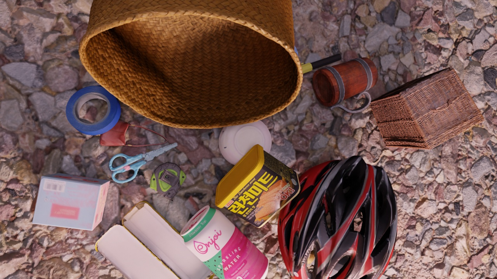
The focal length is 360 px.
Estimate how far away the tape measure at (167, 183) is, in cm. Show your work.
Edge pixels: (175, 163), (158, 192)
True span ≈ 6.4 cm
Apparent span = √((175 - 158)² + (192 - 163)²) = 34 px
Depth = focal length × true span / apparent span = 360 × 6.4 / 34 = 67.8 cm
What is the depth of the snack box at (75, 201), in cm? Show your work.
Edge pixels: (37, 197), (104, 207)
True span ≈ 11.7 cm
Apparent span = √((104 - 37)² + (207 - 197)²) = 68 px
Depth = focal length × true span / apparent span = 360 × 11.7 / 68 = 61.9 cm
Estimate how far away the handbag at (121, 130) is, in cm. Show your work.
Edge pixels: (99, 138), (167, 139)
True span ≈ 12.7 cm
Apparent span = √((167 - 99)² + (139 - 138)²) = 68 px
Depth = focal length × true span / apparent span = 360 × 12.7 / 68 = 67.2 cm
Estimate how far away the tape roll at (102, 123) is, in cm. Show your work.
Edge pixels: (65, 110), (120, 110)
True span ≈ 9.9 cm
Apparent span = 120 - 65 = 55 px
Depth = focal length × true span / apparent span = 360 × 9.9 / 55 = 64.8 cm
